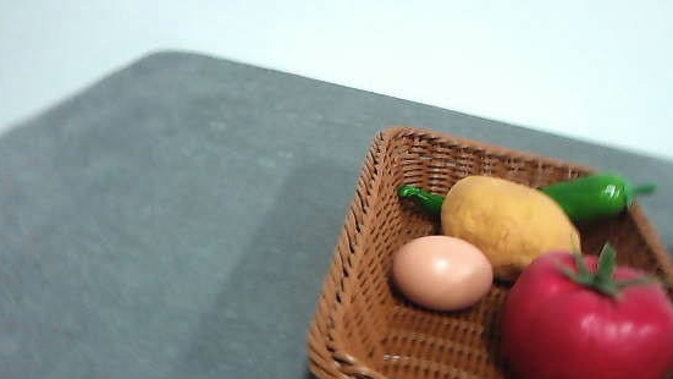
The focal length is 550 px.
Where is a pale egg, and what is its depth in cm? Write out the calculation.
Location: (442, 274)
Endpoints: (391, 274), (494, 274)
Apparent size = 494 - 391 = 103 px
Real size ≈ 6.0 cm
Distance = focal length × real size / apparent size = 550 × 6.0 / 103 = 32.0 cm
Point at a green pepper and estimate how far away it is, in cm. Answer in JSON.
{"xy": [591, 196], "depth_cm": 38.4}
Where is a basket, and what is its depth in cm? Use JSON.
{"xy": [385, 350], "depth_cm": 29.2}
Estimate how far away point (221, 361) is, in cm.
27.5
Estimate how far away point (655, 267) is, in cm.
33.5
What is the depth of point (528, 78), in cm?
68.8
